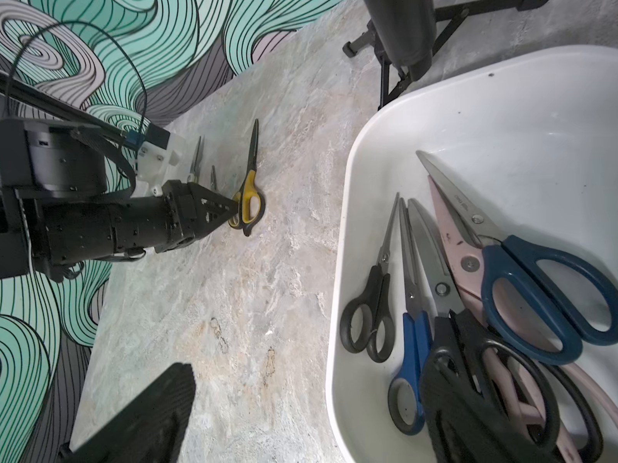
The camera sees the surface at column 255, row 379 at a depth of 11.8 inches.
The camera sees the storage box near column 526, row 120 at a depth of 7.1 inches.
The camera sees the surface at column 546, row 86 at a depth of 6.0 inches.
The camera sees the surface at column 60, row 366 at a depth of 23.0 inches.
The camera sees the surface at column 365, row 213 at a depth of 8.4 inches.
